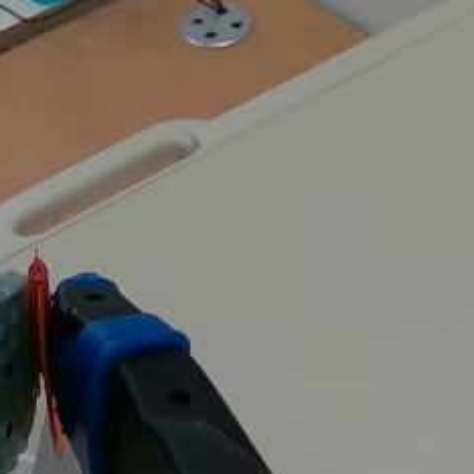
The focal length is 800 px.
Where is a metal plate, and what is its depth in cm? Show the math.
Position in the image: (211, 29)
Endpoints: (183, 26), (252, 26)
Size in the image = 252 − 183 = 69 px
True size ≈ 7.0 cm
Depth = focal length × true size ÷ size in the image = 800 × 7.0 ÷ 69 = 81.2 cm
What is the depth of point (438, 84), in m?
0.397
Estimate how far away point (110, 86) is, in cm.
77.8
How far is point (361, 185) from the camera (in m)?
0.364
